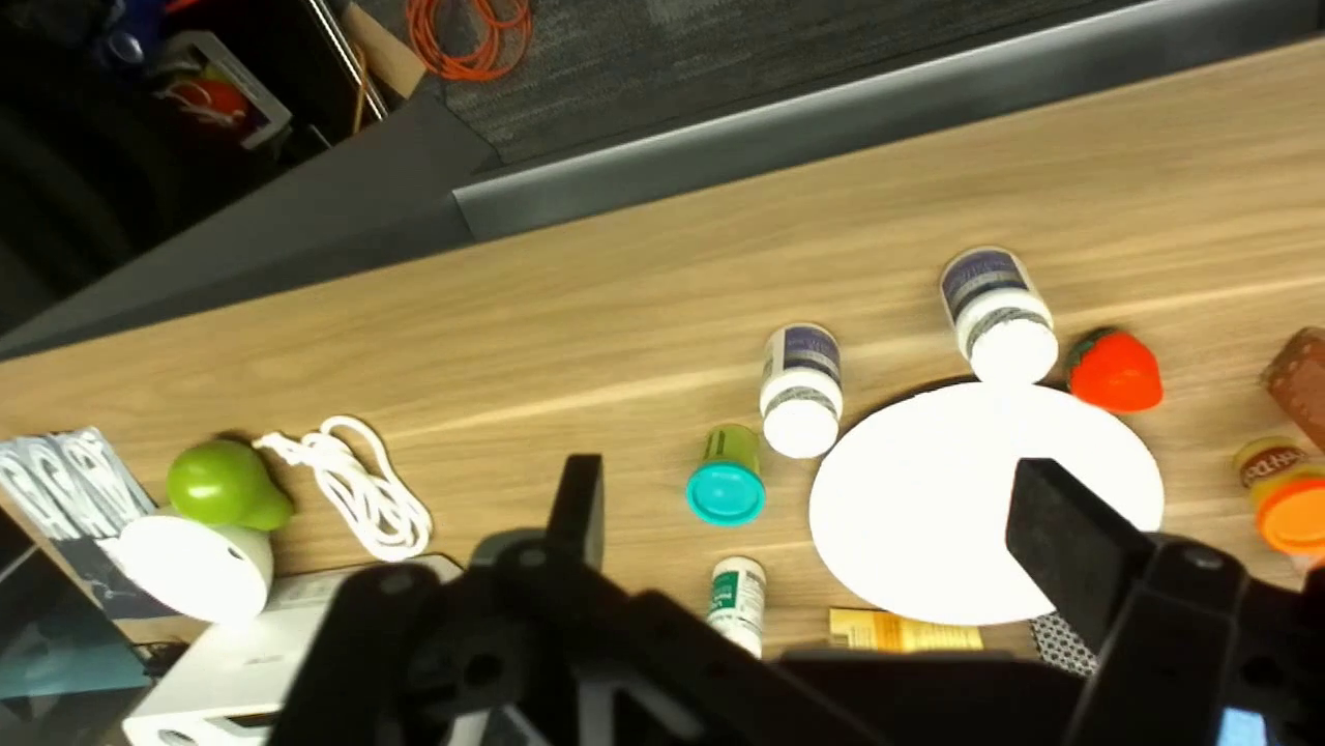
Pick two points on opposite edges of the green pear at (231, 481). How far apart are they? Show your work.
Physical size ≈ 6.2 cm
Edges: (226, 524), (236, 441)
Size in pixels = √((236 - 226)² + (524 - 441)²) = 84 px
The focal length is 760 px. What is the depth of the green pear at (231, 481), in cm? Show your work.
Distance from the camera = focal length × physical size / size in pixels = 760 × 6.2 / 84 = 56.1 cm
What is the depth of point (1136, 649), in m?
0.089
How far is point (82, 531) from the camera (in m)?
0.689
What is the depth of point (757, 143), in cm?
124.2
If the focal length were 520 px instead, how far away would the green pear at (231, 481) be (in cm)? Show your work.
Distance from the camera = focal length × physical size / size in pixels = 520 × 6.2 / 84 = 38.4 cm
